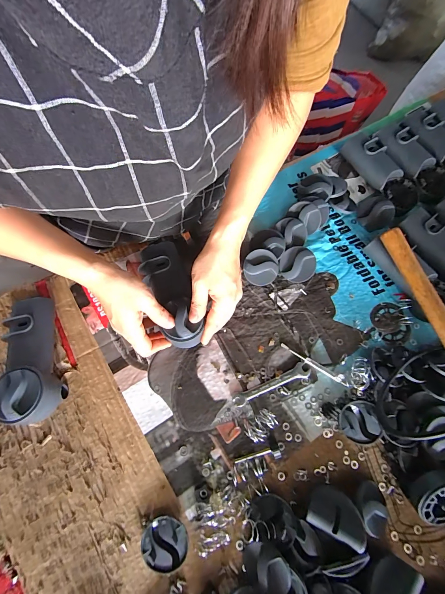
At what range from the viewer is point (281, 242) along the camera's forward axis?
0.44 meters

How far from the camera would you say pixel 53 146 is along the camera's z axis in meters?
0.17

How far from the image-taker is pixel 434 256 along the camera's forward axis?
0.44 m

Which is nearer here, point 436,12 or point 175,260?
point 175,260

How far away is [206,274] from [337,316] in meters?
0.23

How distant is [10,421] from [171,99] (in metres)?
0.37

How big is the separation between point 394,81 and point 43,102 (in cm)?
218.9

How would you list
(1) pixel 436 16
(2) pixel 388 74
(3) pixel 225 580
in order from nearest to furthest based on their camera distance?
(3) pixel 225 580
(1) pixel 436 16
(2) pixel 388 74

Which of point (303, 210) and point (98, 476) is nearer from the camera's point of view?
point (98, 476)

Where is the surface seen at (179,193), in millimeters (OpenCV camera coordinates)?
(-36, -87, 230)

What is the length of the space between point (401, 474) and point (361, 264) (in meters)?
0.31

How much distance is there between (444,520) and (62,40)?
1.825 feet

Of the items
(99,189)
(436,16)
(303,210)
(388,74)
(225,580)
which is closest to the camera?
(99,189)

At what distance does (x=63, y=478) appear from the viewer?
0.35 metres

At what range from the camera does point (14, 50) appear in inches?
4.89

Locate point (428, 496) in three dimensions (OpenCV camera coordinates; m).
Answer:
(0.251, 0.243, 0.334)

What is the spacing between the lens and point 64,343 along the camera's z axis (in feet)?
1.33

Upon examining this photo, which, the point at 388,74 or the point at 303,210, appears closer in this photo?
the point at 303,210

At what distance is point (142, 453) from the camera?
14.45 inches

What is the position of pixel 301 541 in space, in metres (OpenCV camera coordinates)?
(0.094, 0.289, 0.325)

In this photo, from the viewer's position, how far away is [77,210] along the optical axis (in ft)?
0.71

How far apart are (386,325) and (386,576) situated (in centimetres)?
30.8

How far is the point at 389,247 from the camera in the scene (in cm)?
41.3
